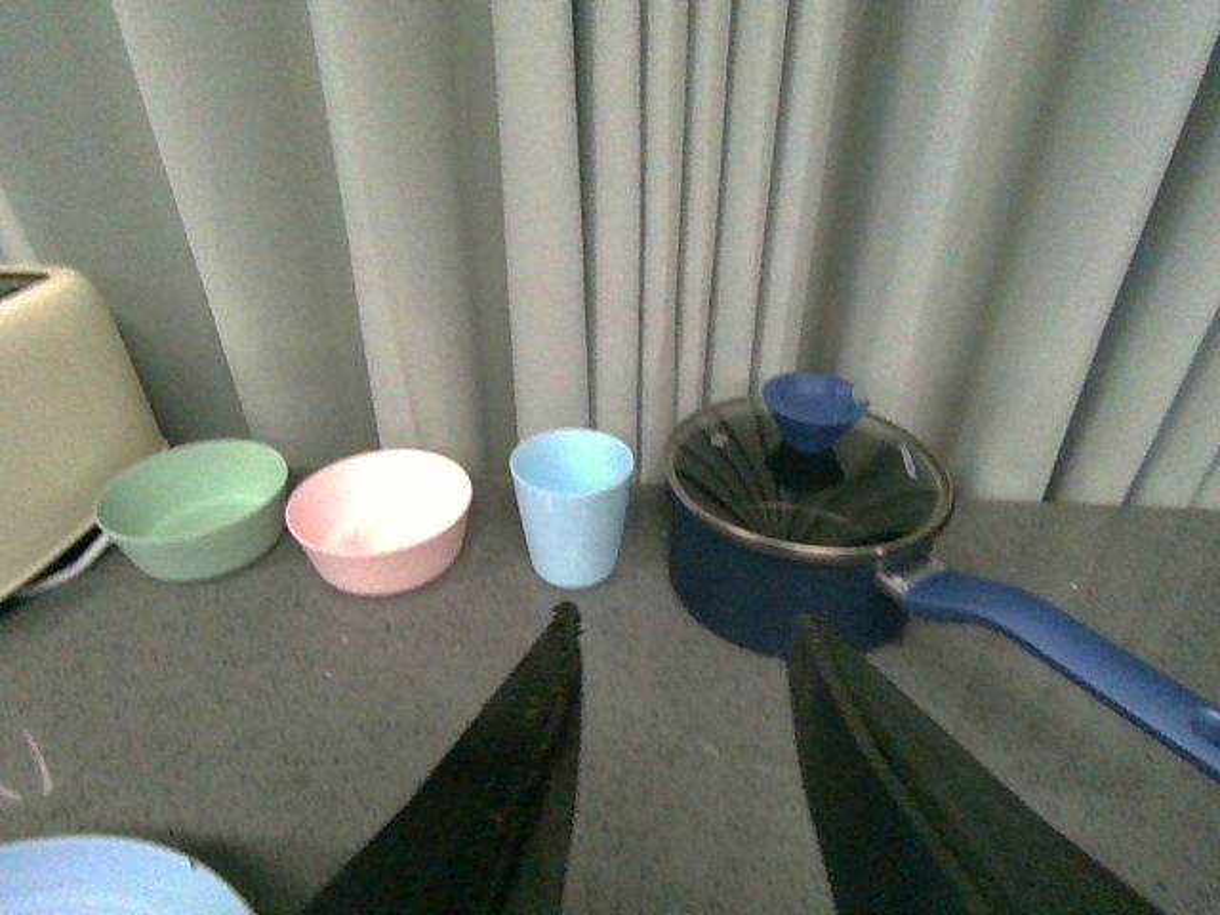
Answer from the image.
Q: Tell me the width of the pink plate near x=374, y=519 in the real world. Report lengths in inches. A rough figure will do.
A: Around 4 inches.
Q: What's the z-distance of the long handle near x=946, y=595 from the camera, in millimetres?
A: Around 363 millimetres.
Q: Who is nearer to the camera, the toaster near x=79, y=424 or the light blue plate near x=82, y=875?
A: The light blue plate.
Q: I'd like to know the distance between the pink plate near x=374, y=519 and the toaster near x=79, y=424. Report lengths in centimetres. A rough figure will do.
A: Around 20 centimetres.
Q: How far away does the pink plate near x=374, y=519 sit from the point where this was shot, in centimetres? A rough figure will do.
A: Around 54 centimetres.
